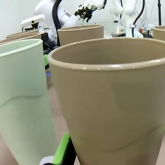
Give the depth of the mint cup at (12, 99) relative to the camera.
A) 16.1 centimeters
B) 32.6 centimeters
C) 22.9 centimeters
A)
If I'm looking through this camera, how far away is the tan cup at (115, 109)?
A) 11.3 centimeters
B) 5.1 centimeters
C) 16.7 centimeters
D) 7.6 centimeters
D)
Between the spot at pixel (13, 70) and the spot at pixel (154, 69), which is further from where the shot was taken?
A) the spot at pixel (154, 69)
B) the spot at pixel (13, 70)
B)
